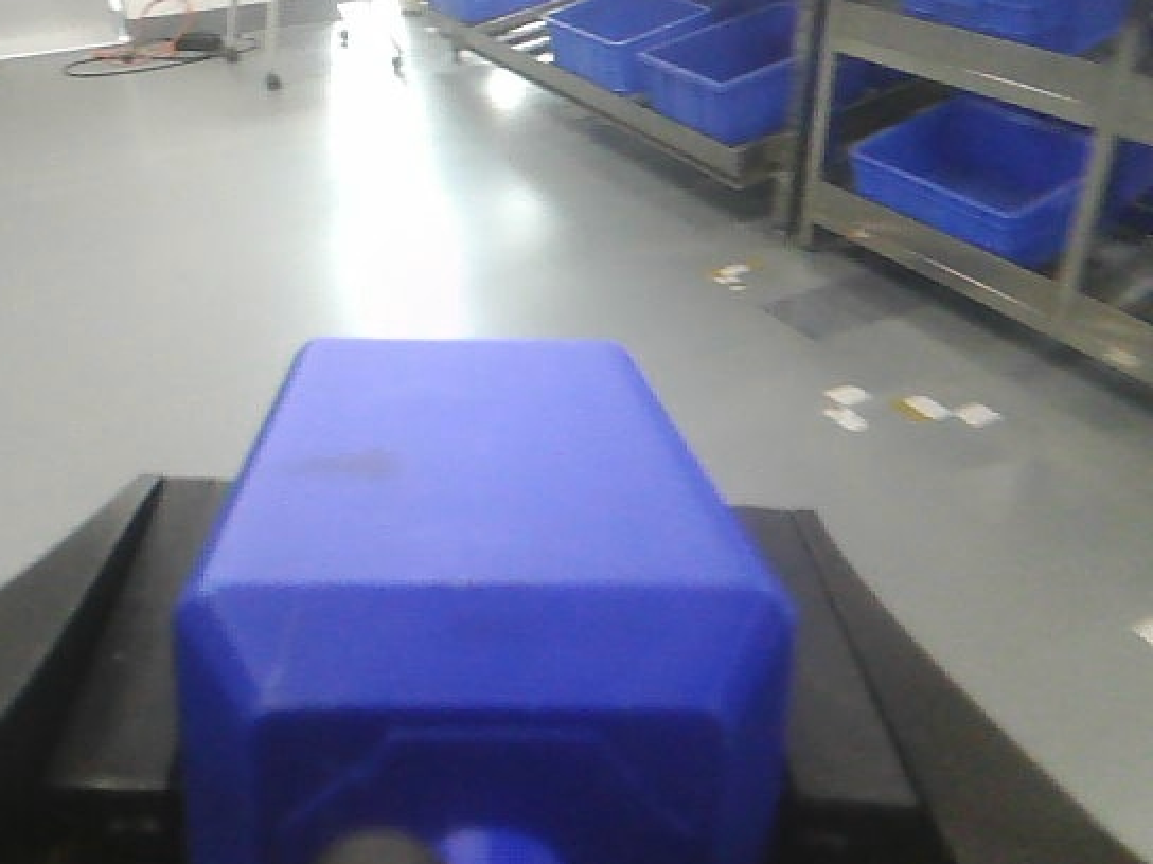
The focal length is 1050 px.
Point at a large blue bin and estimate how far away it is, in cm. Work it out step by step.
Pixel: (477, 604)
Opposite edges: (176, 618), (791, 618)
Apparent span = 791 − 176 = 615 px
True span ≈ 4.2 cm
Depth = focal length × true span / apparent span = 1050 × 4.2 / 615 = 7.2 cm
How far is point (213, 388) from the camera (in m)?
2.019
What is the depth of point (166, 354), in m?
2.141
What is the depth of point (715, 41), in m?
2.712
